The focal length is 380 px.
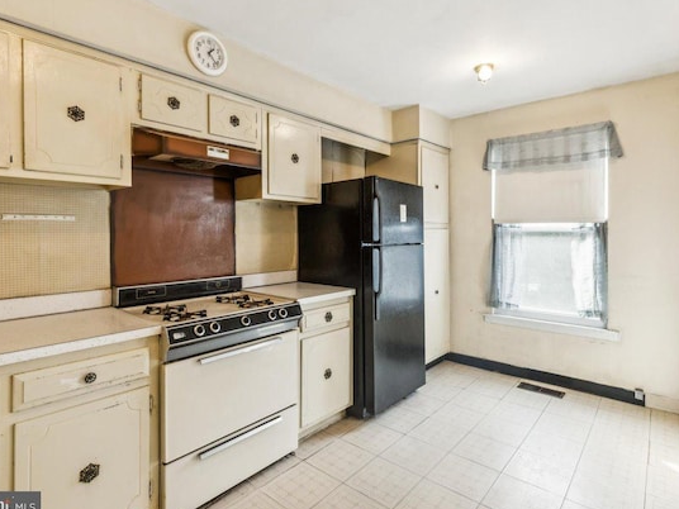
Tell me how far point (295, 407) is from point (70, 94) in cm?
204

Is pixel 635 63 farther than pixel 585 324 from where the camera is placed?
No

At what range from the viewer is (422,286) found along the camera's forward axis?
3195 millimetres

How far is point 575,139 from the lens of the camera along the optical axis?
309 cm

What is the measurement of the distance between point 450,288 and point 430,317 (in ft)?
1.55

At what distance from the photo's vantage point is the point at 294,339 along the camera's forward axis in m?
2.36

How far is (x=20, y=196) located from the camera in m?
1.93

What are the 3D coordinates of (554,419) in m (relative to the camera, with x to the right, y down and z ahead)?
(1.60, 1.23, 2.73)

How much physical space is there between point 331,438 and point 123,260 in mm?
1743

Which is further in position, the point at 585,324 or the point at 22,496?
the point at 585,324

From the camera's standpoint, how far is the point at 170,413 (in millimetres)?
1804

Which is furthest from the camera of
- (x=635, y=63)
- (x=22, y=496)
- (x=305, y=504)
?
(x=635, y=63)

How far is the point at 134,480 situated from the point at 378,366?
160 cm

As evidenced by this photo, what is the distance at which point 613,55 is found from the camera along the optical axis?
8.06ft

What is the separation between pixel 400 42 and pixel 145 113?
5.23 feet

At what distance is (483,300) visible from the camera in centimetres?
375

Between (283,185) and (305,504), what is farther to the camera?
(283,185)

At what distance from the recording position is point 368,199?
105 inches

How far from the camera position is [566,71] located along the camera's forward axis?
8.98 feet

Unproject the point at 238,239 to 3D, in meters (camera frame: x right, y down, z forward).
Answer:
(-0.74, -0.11, 2.84)

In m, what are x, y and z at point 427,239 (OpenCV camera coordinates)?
(0.88, -0.14, 3.66)

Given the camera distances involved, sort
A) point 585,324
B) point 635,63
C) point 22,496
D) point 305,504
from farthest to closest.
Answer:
point 585,324
point 635,63
point 305,504
point 22,496

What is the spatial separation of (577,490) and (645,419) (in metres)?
1.20
